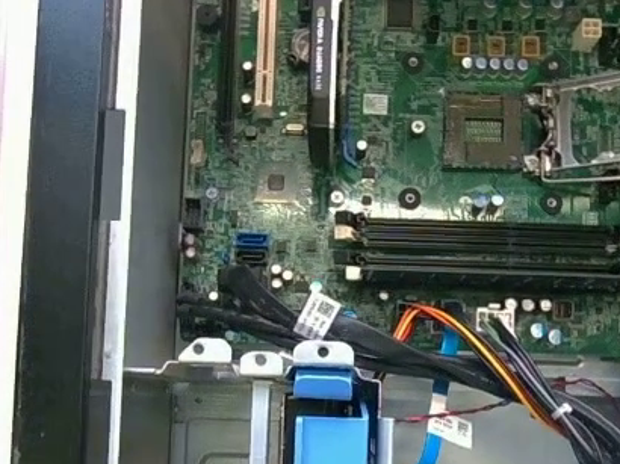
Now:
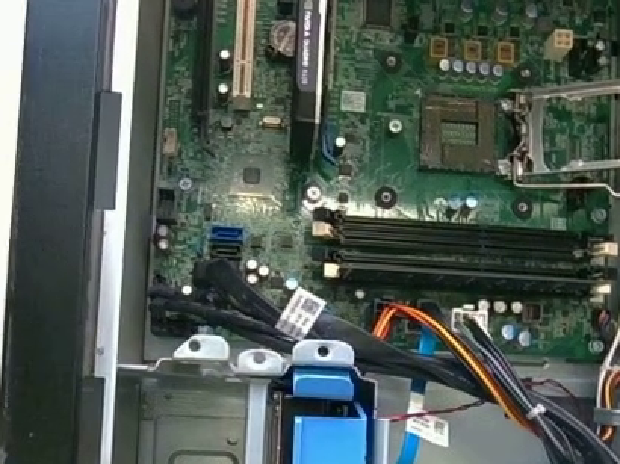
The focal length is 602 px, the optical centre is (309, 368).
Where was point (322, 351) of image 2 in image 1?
[323, 352]
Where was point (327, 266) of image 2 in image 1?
[349, 269]
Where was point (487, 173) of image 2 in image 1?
[514, 169]
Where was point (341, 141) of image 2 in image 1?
[362, 144]
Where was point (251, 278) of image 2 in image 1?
[276, 283]
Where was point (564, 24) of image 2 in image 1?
[593, 13]
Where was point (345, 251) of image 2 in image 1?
[369, 253]
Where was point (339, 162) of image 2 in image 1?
[362, 165]
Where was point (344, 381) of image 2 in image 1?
[343, 381]
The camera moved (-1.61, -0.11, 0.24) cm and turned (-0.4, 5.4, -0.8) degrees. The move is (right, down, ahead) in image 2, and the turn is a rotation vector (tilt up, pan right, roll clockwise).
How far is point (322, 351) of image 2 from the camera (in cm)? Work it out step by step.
In image 1: (323, 352)
Lens distortion: small
Without the rotation = (323, 352) rotated by (0.4, -5.4, 0.8) degrees = (266, 348)
Disparity in x = 266 − 322 = -56 px
Pixels from centre = 266 − 309 = -43 px
Depth = (focal length × move right − pixels from centre × move ahead) / disparity = (602 × (-1.61) − (-43) × 0.24) / (-56) = (-969.22 − (-10.32)) / (-56) = -958.9 / (-56) = 17.1 cm
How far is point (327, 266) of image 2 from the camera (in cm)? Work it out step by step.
In image 1: (349, 269)
Lens distortion: small
Without the rotation = (349, 269) rotated by (0.4, -5.4, 0.8) degrees = (294, 265)
Disparity in x = 294 − 327 = -33 px
Pixels from centre = 294 − 309 = -15 px
Depth = (focal length × move right − pixels from centre × move ahead) / disparity = (602 × (-1.61) − (-15) × 0.24) / (-33) = (-969.22 − (-3.6)) / (-33) = -965.62 / (-33) = 29.3 cm
